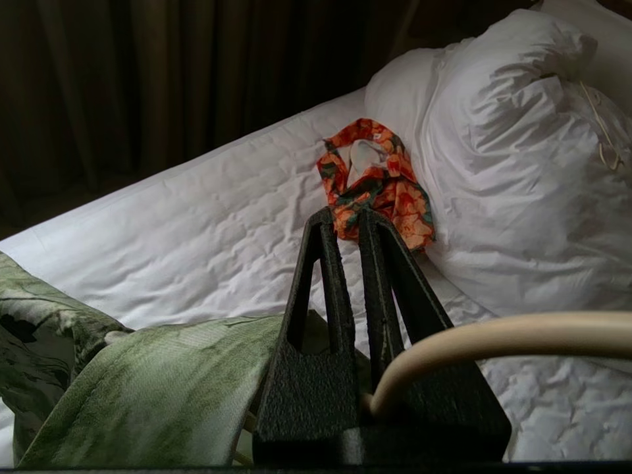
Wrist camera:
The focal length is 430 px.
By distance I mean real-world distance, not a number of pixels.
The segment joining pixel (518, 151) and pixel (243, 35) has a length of 1.16m.
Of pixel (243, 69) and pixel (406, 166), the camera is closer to pixel (406, 166).
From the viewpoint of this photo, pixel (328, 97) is 2.19m away.
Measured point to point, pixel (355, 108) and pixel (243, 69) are 0.62m apart.
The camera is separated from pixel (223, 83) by 1.71m.
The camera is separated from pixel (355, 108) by 1.33m.
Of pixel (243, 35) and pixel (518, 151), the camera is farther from pixel (243, 35).
